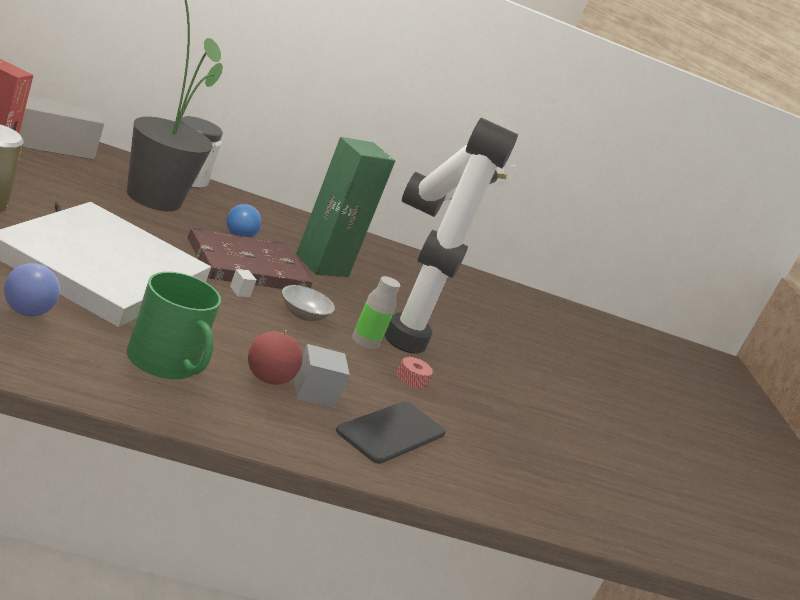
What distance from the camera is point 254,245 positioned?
165.8 centimetres

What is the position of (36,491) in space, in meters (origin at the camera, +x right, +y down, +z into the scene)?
(-0.767, 0.404, 2.205)

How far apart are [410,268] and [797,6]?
3109mm

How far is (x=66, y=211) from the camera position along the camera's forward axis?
149.2 cm

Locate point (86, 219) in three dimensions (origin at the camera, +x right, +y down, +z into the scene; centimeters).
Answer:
(-44.8, -11.5, 149.3)

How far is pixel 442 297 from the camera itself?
5.965ft

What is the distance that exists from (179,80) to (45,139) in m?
0.265

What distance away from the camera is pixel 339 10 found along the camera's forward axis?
181.4cm

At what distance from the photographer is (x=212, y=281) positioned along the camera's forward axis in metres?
1.538

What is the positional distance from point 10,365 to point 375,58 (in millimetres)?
937

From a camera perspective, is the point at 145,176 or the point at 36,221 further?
the point at 145,176

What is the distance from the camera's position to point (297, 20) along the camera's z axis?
1.816 metres

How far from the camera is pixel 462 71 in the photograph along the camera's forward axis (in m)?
1.875

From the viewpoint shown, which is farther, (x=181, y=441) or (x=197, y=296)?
(x=197, y=296)

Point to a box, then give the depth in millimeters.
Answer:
[249, 256], 1614 millimeters

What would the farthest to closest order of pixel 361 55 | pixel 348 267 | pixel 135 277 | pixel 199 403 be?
pixel 361 55 > pixel 348 267 > pixel 135 277 > pixel 199 403

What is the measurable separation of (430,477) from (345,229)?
52.6 cm

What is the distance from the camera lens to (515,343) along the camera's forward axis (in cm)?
176.1
